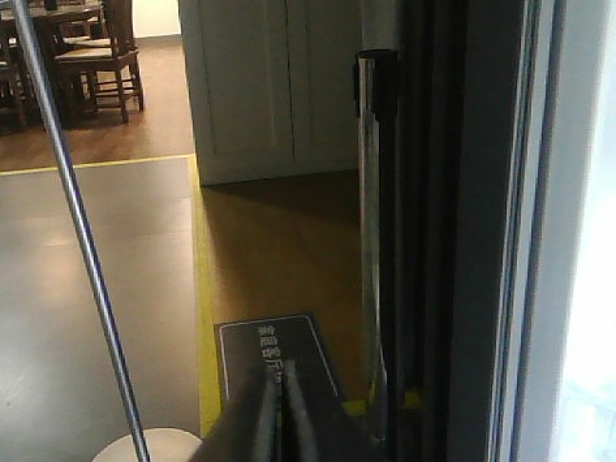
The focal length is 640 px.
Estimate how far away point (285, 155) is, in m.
3.13
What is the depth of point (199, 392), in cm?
163.7
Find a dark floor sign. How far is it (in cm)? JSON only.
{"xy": [253, 344], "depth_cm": 181.5}
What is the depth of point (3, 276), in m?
2.37
